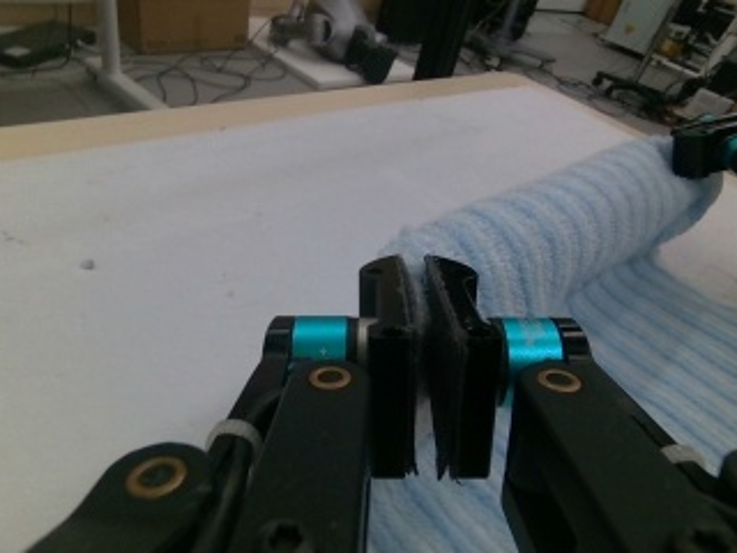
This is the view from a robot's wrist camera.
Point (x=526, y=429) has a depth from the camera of 2.6 inches.
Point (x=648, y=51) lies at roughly 130.4 inches from the camera.
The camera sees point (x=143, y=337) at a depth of 7.1 inches.
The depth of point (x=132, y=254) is 8.4 inches.
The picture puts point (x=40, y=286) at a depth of 7.4 inches.
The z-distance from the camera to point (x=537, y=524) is 2.7 inches.
